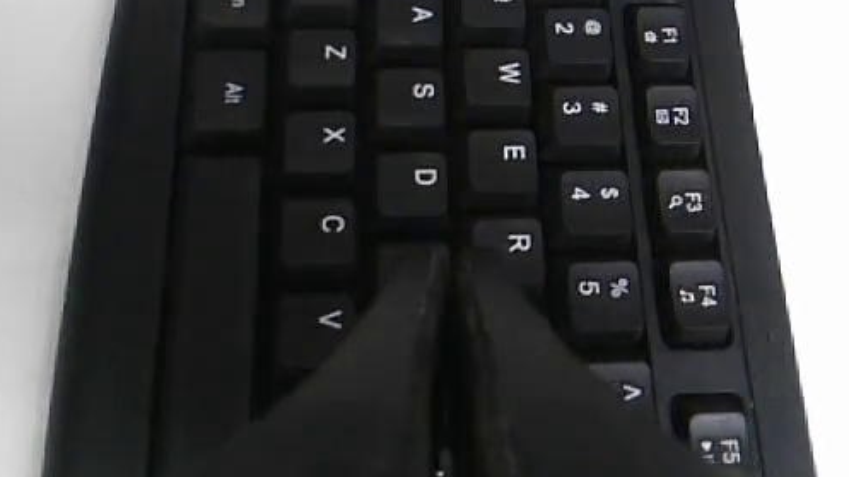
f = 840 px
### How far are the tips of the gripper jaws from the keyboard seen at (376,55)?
Approximately 3.2in.

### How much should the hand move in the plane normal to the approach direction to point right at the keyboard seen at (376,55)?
Left: 0.6in, up: 0.8in.

